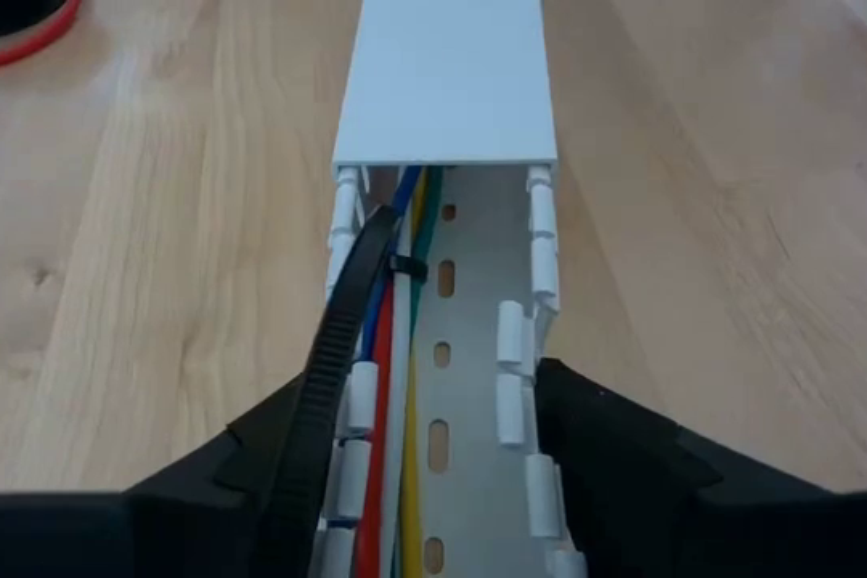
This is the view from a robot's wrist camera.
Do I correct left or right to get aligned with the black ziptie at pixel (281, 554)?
Left
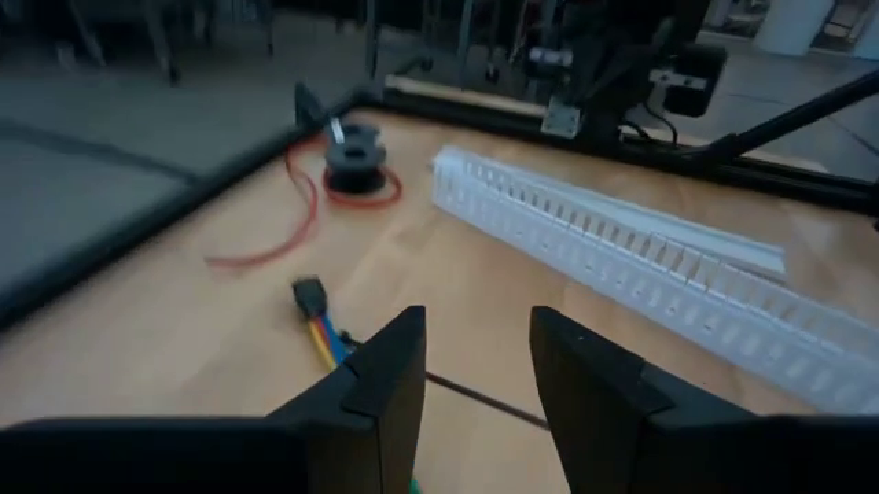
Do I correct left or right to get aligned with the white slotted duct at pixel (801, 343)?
Right
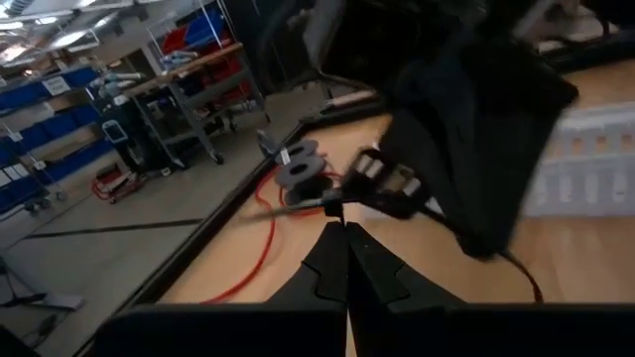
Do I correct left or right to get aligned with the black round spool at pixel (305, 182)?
Left
